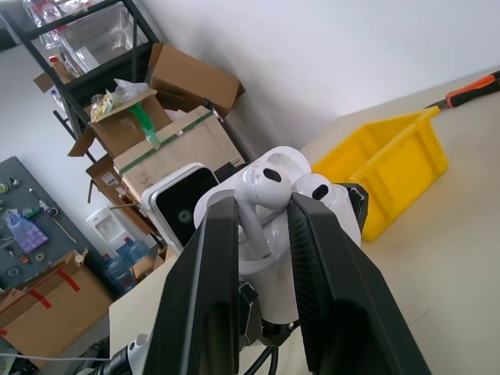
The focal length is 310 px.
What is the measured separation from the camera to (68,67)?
1.340m

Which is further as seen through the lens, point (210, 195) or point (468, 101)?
point (468, 101)

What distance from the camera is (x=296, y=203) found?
0.297 ft

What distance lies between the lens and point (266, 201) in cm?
9.4

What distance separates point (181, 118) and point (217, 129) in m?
0.125

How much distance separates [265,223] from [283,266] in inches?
0.60

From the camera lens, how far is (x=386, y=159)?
0.331 meters

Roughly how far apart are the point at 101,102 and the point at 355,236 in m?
1.021

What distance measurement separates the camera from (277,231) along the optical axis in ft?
0.339

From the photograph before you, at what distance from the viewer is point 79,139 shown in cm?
98.0

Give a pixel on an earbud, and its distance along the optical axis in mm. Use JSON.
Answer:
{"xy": [259, 185], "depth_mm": 95}

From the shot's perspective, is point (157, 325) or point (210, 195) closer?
point (157, 325)

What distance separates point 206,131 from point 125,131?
0.258 m

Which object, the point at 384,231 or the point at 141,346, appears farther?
the point at 384,231

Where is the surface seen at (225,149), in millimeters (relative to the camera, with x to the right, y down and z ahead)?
(-67, -142, 1060)

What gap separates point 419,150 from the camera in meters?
0.347

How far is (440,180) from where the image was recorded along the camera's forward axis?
1.227ft

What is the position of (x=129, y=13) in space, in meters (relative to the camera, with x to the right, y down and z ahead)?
(-0.470, -0.728, 1.249)
